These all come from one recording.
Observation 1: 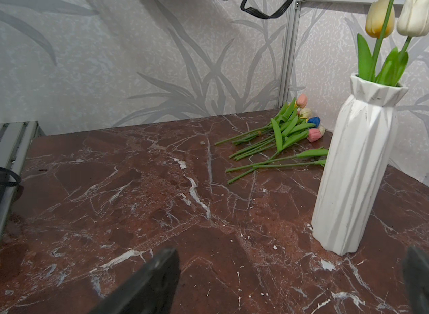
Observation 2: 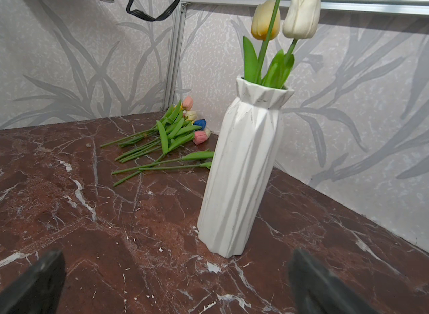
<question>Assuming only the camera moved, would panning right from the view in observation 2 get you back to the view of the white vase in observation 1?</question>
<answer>No.</answer>
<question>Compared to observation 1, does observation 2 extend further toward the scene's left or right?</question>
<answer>Right.</answer>
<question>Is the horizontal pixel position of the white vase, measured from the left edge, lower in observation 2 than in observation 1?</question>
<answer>Yes.</answer>
